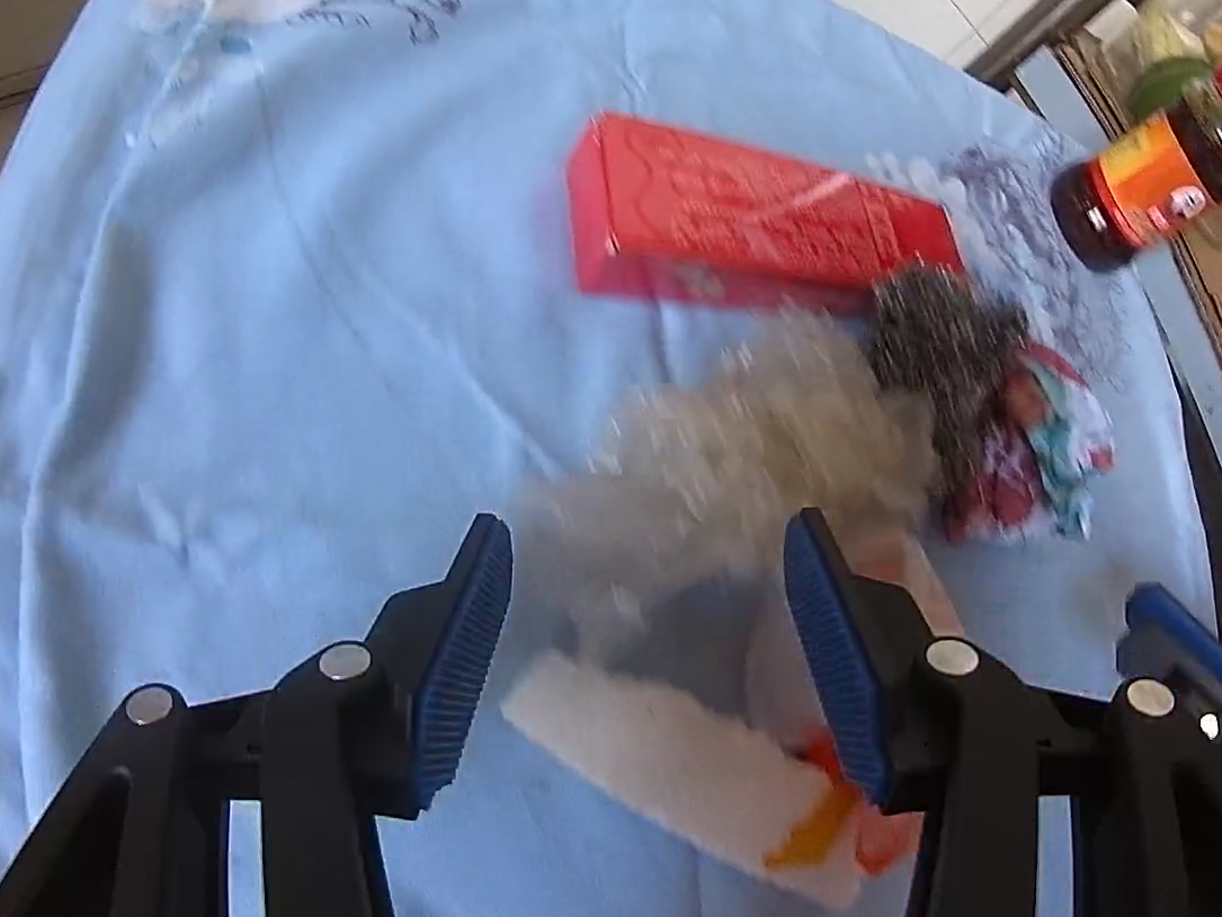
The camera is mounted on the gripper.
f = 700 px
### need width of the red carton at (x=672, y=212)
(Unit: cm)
4.5cm.

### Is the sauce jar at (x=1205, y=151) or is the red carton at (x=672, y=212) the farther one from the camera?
The sauce jar.

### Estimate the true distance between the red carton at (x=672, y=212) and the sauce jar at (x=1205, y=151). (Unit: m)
0.284m.

